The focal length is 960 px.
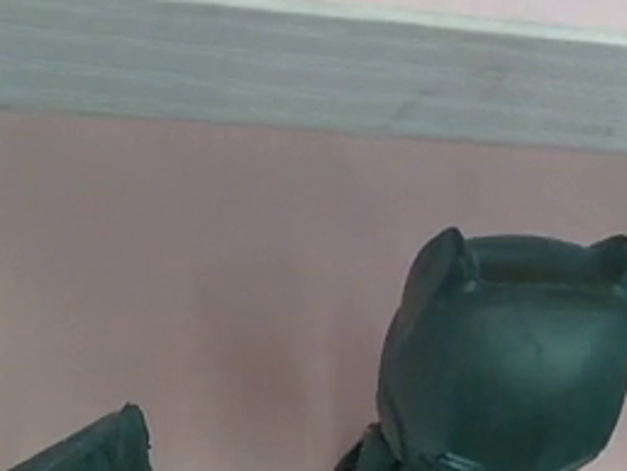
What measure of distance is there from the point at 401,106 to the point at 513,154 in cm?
23.1

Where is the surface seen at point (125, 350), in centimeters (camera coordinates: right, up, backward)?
(-4.8, -3.0, -25.5)

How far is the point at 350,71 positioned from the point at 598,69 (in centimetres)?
2.5

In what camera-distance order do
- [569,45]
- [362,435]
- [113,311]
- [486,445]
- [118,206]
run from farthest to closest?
[118,206], [113,311], [362,435], [486,445], [569,45]

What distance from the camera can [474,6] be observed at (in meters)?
0.091

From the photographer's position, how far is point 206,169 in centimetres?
29.8

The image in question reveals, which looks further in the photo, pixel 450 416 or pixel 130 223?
pixel 130 223

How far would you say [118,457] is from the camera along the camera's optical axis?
0.138 m

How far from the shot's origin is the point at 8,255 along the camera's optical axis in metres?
0.270

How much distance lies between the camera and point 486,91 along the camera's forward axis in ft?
0.312

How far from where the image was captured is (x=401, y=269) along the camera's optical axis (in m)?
0.283

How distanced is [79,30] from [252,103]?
17 mm

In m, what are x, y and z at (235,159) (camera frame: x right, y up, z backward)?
(-0.023, 0.023, -0.303)

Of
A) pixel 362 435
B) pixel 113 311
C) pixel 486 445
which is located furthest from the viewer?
pixel 113 311

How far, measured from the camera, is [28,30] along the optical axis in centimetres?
8.9

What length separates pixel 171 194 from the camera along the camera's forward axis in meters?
0.291

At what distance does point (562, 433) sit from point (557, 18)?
91mm

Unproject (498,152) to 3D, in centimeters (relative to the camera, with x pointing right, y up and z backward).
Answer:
(6.3, 2.8, -31.9)

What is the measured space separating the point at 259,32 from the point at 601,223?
23.7cm

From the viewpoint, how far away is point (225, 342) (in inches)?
10.21

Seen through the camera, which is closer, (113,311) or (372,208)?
(113,311)

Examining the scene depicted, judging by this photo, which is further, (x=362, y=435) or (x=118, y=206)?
(x=118, y=206)
